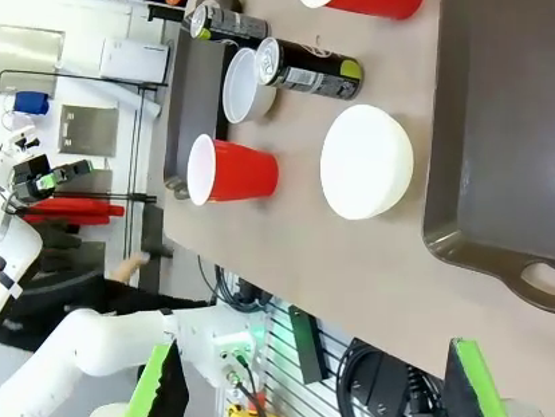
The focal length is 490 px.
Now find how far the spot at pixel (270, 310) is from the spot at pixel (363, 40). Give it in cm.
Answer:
60.0
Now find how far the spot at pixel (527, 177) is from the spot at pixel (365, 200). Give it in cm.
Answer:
15.3
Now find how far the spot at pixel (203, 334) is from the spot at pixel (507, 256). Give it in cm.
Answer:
72.6
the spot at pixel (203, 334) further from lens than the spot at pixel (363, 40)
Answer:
yep
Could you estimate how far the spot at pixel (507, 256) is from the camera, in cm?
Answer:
35.8
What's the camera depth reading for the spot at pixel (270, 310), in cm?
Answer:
96.5
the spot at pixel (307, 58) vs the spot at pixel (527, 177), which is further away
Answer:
spot at pixel (307, 58)
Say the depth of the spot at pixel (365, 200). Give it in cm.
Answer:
44.8
